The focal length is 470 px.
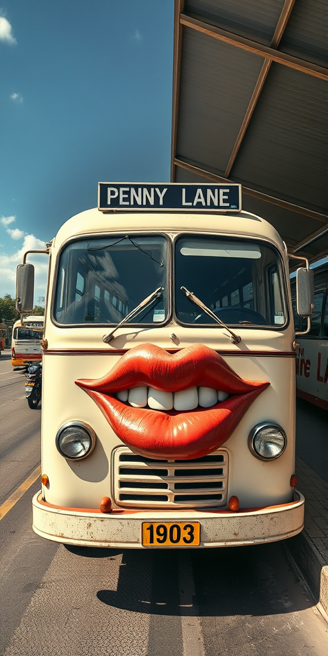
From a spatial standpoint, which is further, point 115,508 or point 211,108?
point 211,108

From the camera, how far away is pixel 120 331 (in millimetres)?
3441

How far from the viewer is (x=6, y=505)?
5172 mm

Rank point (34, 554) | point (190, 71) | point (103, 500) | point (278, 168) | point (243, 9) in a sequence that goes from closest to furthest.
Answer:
point (103, 500)
point (34, 554)
point (243, 9)
point (190, 71)
point (278, 168)

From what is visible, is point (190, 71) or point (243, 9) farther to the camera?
point (190, 71)

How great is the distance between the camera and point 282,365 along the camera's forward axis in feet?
11.4

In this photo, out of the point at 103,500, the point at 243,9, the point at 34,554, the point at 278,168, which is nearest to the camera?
the point at 103,500

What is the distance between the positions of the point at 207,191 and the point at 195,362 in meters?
1.62

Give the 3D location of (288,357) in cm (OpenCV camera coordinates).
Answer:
(93, 22, 352)

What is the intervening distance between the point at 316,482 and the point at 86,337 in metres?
3.40

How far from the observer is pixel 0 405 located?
12570mm

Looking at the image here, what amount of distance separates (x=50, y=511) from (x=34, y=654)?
80cm

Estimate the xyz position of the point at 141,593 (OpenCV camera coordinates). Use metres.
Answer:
(-0.16, 1.92, 3.42)

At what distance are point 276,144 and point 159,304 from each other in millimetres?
9449

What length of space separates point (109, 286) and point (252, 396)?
1358 mm

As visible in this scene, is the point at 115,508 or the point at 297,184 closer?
the point at 115,508

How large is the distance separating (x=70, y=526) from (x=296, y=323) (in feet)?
31.8

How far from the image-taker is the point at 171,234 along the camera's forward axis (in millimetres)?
3682

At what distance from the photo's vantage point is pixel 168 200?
3.91 meters

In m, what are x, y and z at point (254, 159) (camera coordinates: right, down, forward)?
(2.40, -4.49, 12.59)

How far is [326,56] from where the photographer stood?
8.46 metres

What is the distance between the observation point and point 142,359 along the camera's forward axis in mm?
3113

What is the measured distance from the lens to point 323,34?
8.05m
